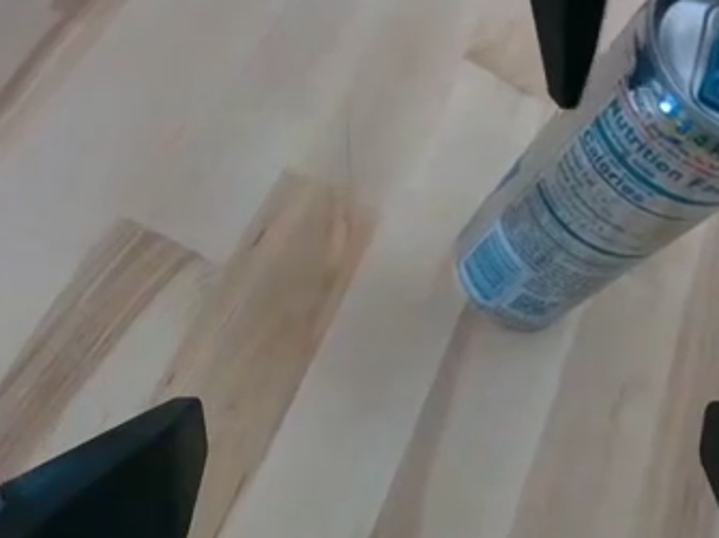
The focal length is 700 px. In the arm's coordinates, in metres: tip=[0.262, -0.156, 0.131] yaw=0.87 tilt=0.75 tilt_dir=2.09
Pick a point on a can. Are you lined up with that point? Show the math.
Can: at (709, 106)
Where the gripper would land if lowered straight down: (299, 499)
Gap right in the picture ≈ 0.065 m
Gap up in the picture ≈ 0.077 m
Picture right, in the arm's axes = (cos(yaw), sin(yaw)) = (cos(0.87), sin(0.87)) = (0.645, 0.764)
Picture up, in the arm's axes = (-sin(yaw), cos(yaw)) = (-0.764, 0.645)
Move = gap right × picture right + gap up × picture up = 0.065 × (0.645, 0.764) + 0.077 × (-0.764, 0.645) = (-0.017, 0.099) m
Target = tip + move = (0.262, -0.156) + (-0.017, 0.099) = (0.245, -0.057) m
Length of the move = √((-0.017)² + 0.099²) = 0.100 m
Lined up (within 0.02 m)? 0.100 ≥ 0.02, so no
